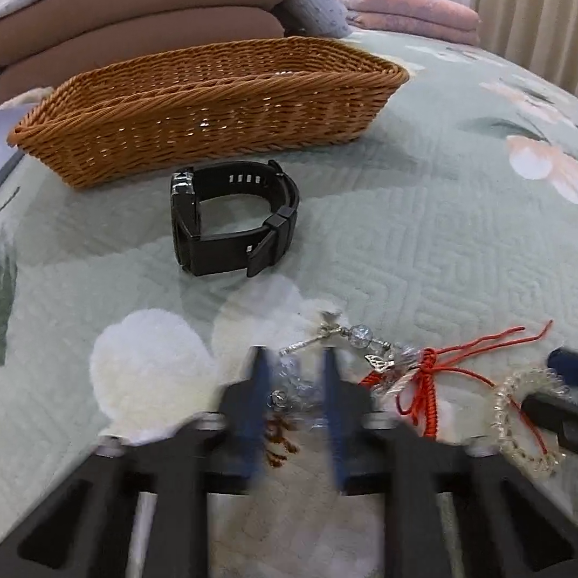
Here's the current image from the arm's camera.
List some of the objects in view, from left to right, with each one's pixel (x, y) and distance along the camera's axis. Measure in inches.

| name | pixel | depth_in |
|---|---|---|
| brown wicker basket | [193, 104] | 6.4 |
| black wristwatch | [199, 254] | 5.4 |
| pink folded blanket | [393, 22] | 38.8 |
| red string | [424, 400] | 4.5 |

